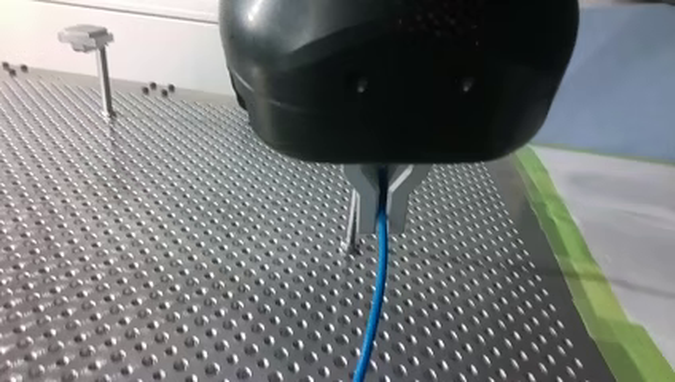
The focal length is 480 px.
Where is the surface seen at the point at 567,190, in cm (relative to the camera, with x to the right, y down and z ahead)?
(28.8, -2.0, 62.3)

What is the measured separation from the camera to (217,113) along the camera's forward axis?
2.337 feet

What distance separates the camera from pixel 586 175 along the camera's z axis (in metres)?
0.68

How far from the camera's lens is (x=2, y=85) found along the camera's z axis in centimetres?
71.2

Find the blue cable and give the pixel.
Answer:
(376, 295)

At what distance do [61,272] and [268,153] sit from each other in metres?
0.29

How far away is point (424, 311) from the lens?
380 mm

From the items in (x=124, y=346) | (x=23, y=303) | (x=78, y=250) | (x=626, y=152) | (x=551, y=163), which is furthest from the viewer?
(x=626, y=152)

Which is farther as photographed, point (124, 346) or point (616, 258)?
point (616, 258)

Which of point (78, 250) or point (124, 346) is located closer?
point (124, 346)

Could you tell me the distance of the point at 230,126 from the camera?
0.68 m

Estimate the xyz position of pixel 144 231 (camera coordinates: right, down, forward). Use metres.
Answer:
(-0.177, 0.023, 0.432)

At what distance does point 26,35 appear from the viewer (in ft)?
3.97

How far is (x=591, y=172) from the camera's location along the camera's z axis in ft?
2.28

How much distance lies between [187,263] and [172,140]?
262 millimetres

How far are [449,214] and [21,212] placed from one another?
41.2 cm

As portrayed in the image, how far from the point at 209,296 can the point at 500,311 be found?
0.753 feet

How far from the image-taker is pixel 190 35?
1.19 m
